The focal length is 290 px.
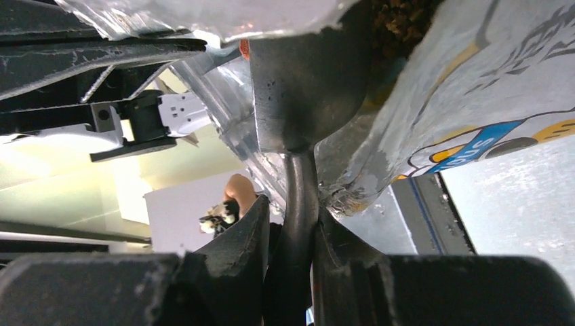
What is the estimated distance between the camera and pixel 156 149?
0.475m

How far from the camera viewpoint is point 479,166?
31.5cm

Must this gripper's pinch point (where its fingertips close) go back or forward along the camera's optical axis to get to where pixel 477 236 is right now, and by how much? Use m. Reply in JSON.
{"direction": "forward", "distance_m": 0.194}

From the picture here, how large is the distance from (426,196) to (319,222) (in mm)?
365

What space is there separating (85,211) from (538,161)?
108.18 inches

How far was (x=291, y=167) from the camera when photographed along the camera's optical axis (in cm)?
10.9

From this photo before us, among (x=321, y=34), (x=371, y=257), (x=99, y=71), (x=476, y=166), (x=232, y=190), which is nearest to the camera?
(x=371, y=257)

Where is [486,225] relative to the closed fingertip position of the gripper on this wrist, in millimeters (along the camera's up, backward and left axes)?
(-53, -179, -224)

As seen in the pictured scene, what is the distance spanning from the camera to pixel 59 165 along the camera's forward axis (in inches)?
63.56

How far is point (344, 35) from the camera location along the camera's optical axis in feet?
0.312

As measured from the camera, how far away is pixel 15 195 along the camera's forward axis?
1773 mm

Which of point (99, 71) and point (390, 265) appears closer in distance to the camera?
point (390, 265)

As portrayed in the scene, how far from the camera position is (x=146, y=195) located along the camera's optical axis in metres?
2.195

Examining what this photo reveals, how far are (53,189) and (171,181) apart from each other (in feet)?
2.346

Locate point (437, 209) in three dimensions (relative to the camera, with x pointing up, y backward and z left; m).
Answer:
(-0.063, -0.401, -0.203)

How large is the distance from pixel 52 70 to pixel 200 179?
2.209m

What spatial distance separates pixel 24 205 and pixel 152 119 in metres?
2.149

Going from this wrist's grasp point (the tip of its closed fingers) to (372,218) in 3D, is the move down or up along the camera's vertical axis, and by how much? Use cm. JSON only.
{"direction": "down", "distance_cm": 9.6}

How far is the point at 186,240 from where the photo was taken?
202.7cm

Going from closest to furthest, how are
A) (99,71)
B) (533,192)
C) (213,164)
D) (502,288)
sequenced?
(502,288) → (99,71) → (533,192) → (213,164)

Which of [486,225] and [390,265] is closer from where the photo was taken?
[390,265]

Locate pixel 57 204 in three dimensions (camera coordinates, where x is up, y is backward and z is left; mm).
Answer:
(-285, -2028, 1636)

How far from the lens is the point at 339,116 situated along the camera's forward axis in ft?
0.355

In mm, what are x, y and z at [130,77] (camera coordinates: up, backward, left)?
(45, -151, 83)

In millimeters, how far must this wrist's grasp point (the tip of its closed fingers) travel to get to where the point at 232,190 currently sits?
1009

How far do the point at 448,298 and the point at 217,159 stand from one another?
2137 mm

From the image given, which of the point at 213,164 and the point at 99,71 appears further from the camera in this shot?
the point at 213,164
